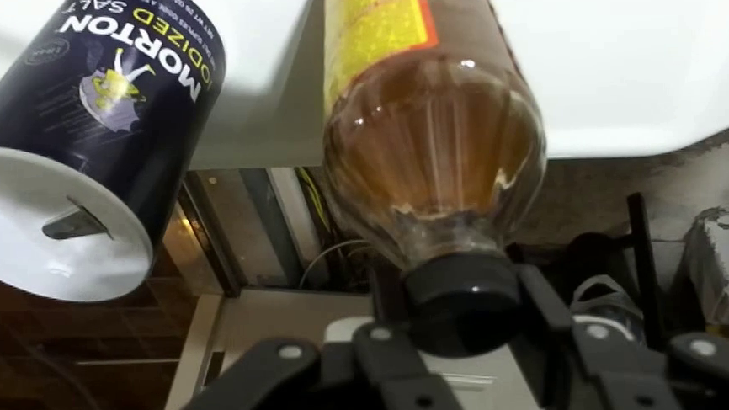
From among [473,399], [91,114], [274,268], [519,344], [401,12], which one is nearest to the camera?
[519,344]

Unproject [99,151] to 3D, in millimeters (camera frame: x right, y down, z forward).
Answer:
(-95, -19, 220)

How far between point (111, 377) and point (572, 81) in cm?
207.4

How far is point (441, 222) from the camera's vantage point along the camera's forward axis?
159mm

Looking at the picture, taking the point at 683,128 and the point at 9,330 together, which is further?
the point at 9,330

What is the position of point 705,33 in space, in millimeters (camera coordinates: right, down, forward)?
(161, -81, 302)

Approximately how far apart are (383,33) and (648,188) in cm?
144.5

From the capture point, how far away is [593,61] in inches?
12.36

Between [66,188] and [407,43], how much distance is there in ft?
0.418

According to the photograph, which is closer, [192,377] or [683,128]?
[683,128]

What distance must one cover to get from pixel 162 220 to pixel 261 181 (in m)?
1.187

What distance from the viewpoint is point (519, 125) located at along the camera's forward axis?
172 mm

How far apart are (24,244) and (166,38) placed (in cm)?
10.5

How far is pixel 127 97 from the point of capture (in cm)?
24.0

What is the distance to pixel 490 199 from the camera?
0.545ft

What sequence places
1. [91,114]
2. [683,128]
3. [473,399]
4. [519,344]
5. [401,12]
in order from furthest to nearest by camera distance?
[473,399]
[683,128]
[91,114]
[401,12]
[519,344]

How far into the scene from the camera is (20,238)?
0.230 meters

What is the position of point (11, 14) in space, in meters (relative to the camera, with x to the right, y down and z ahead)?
(-0.177, -0.095, 0.308)

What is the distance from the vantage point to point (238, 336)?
1574 mm

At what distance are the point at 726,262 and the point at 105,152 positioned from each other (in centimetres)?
153.5

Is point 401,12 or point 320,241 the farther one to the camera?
point 320,241

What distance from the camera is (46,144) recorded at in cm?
21.1

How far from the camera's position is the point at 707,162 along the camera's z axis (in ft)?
4.636
